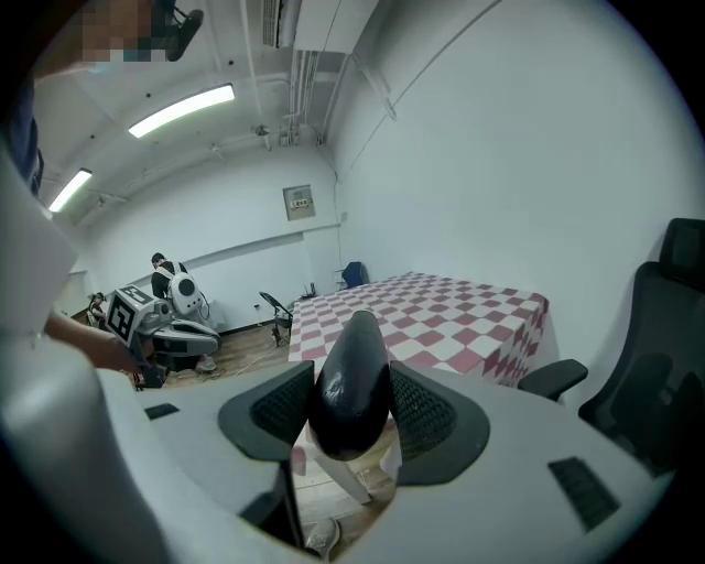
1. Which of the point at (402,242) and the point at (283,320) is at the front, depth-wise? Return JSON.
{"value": "point at (402,242)"}
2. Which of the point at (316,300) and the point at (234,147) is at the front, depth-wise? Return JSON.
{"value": "point at (316,300)"}
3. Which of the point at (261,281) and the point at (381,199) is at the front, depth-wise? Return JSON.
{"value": "point at (381,199)"}
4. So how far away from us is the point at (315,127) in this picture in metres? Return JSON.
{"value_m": 2.07}
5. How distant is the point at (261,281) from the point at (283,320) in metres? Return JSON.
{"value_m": 1.28}
